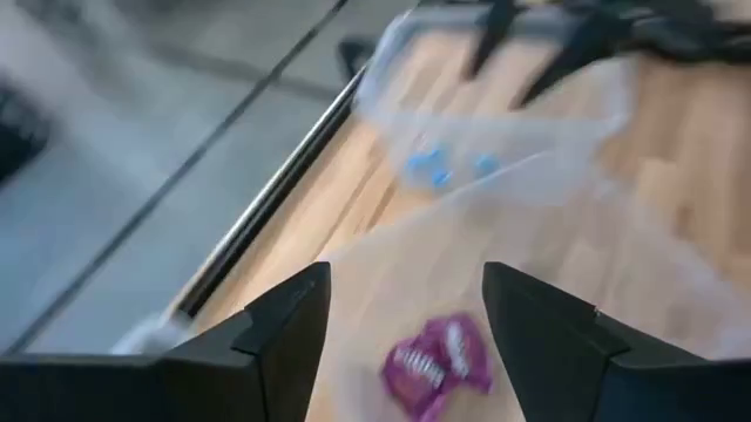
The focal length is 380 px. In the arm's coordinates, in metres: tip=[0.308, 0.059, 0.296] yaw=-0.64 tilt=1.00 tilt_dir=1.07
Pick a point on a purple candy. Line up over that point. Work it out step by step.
Purple candy: pixel (437, 363)
Going straight down, the gripper lands: below the picture
Error right in the picture ≈ -0.012 m
Error up in the picture ≈ 0.051 m
Picture right, in the arm's axes = (cos(yaw), sin(yaw)) = (cos(-0.64), sin(-0.64)) = (0.802, -0.597)
Picture up, in the arm's axes = (-sin(yaw), cos(yaw)) = (0.597, 0.802)
Move = error right * picture right + error up * picture up = -0.012 * (0.802, -0.597) + 0.051 * (0.597, 0.802) = (0.021, 0.048) m
Target = tip + move = (0.308, 0.059) + (0.021, 0.048) = (0.329, 0.107) m
Distance to move = sqrt(0.021^2 + 0.048^2) = 0.052 m
Lined up already (within 0.02 m)? 0.052 >= 0.02, so no
